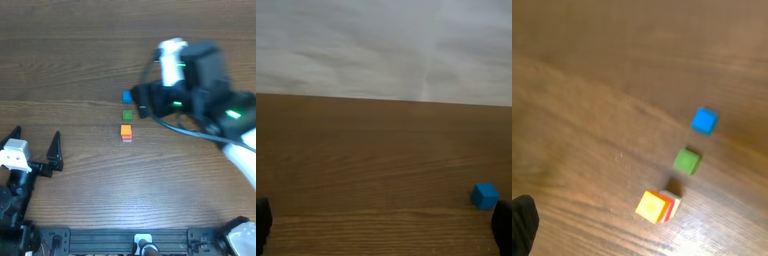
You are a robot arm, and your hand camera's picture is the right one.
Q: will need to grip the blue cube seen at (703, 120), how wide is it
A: 3.2 centimeters.
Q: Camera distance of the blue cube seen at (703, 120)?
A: 35.4 centimeters.
